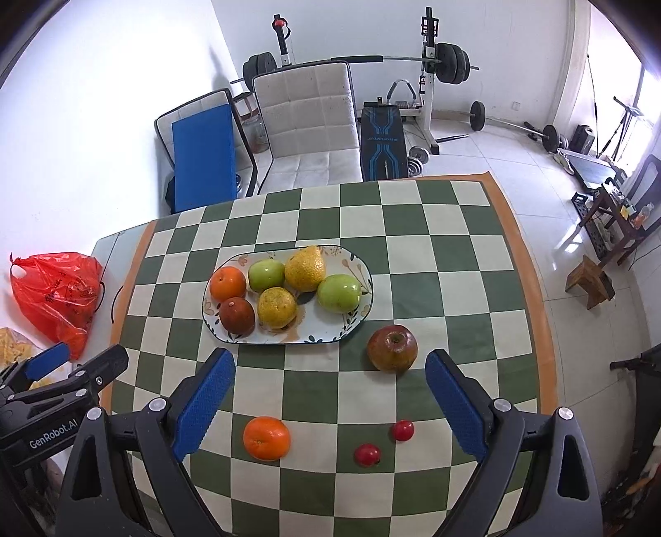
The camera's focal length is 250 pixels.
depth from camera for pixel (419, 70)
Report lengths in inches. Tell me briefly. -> Roughly 54.4 inches.
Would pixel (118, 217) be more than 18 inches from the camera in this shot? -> Yes
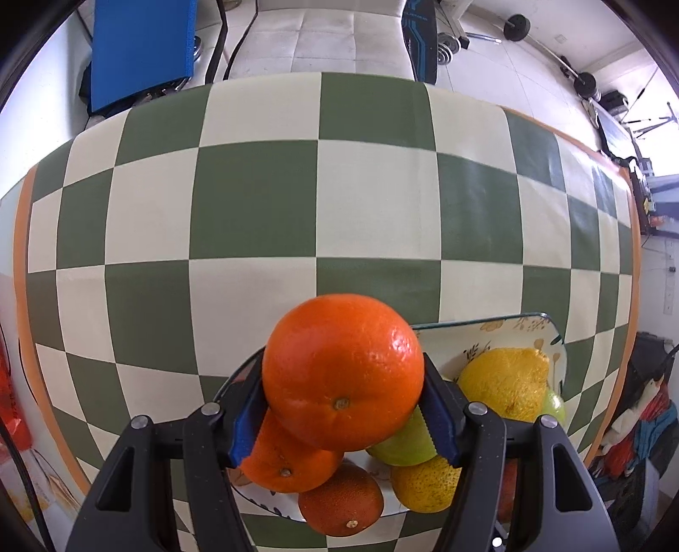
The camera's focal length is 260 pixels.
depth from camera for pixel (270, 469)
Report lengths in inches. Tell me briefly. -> Roughly 3.9 inches.
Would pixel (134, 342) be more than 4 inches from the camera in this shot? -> Yes
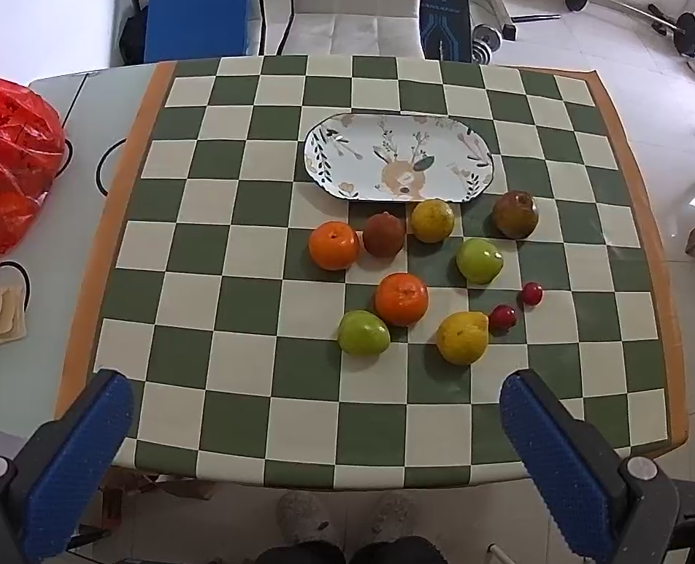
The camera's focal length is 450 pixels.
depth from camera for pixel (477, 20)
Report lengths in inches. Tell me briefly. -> Roughly 74.6 inches.
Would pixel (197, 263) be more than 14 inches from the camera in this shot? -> Yes
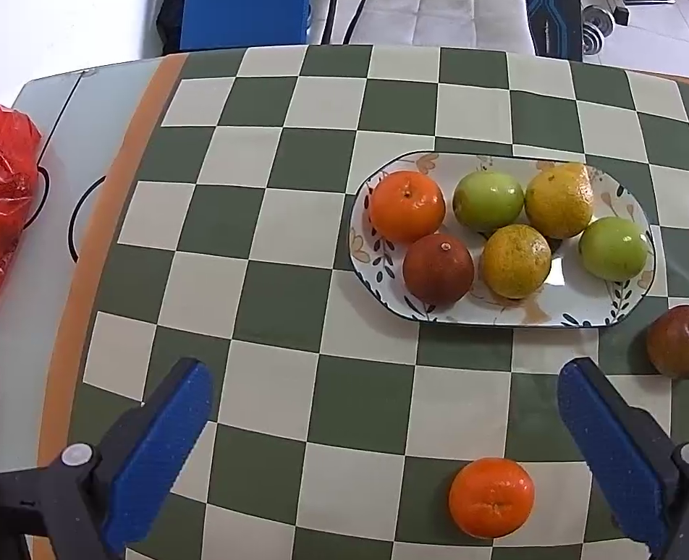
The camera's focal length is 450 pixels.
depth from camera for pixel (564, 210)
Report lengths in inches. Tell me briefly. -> Roughly 12.4 inches.
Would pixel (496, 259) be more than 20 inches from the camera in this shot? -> No
